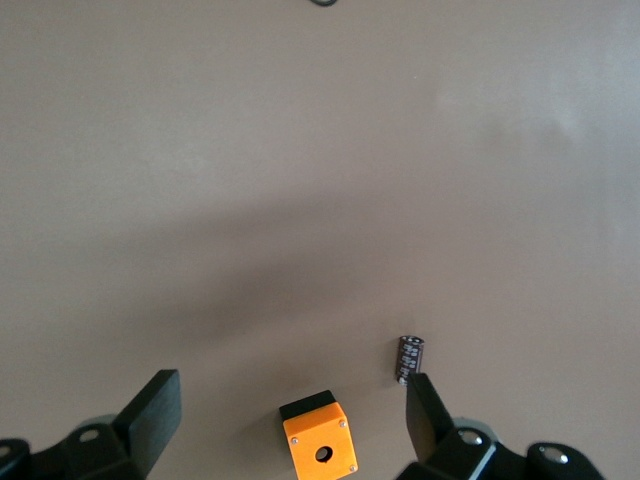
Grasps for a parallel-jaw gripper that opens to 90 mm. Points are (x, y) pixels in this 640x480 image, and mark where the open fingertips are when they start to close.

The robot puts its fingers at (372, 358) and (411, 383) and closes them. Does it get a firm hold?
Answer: No

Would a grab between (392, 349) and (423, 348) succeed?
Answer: Yes

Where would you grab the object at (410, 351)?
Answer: [[408, 328], [409, 366]]

